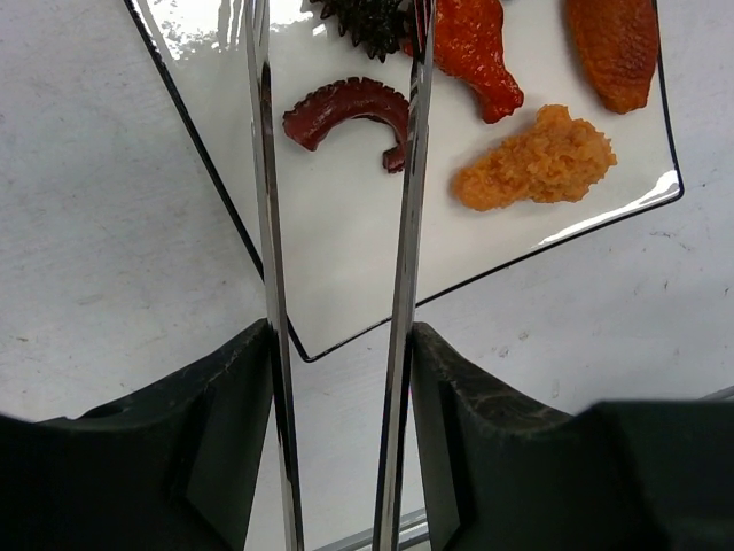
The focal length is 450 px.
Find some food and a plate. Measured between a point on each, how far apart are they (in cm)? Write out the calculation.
Food: pixel (615, 33), depth ≈ 19.6 cm
Plate: pixel (340, 200), depth ≈ 21.2 cm
Offset across the image ≈ 14.1 cm
Depth offset = 21.2 - 19.6 = 1.6 cm
Total distance = √(offset across the image² + depth offset²) = √(14.1² + 1.6²) = 14.2 cm
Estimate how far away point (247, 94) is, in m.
0.188
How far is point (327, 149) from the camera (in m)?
0.203
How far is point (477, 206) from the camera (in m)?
0.210
